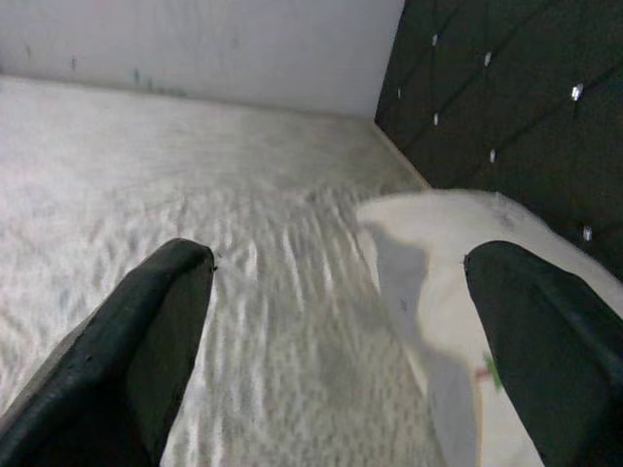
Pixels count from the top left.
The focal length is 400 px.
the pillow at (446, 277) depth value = 55.5 centimetres.
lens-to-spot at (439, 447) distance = 48.2 centimetres.
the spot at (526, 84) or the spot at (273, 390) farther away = The spot at (526, 84).
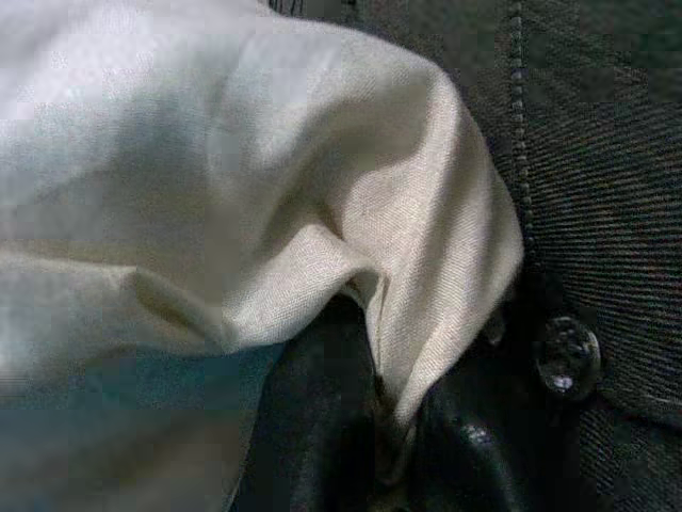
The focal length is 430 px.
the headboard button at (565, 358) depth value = 7.3 centimetres.
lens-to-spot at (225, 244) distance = 7.0 centimetres.
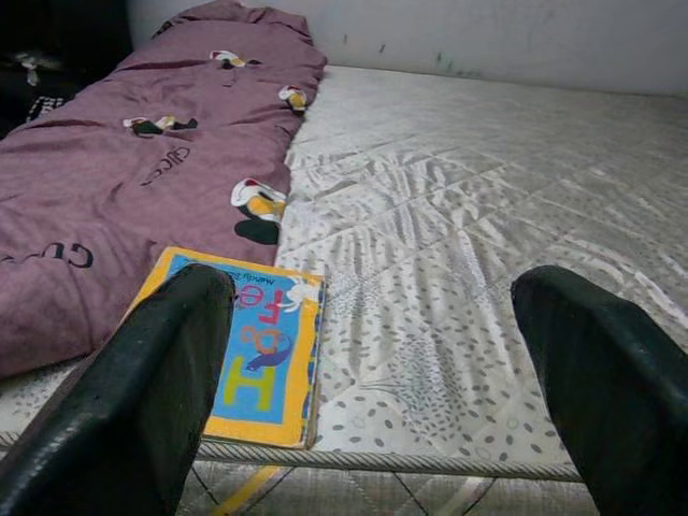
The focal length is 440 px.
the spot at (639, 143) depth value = 101.0 centimetres.
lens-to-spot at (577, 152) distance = 91.7 centimetres.
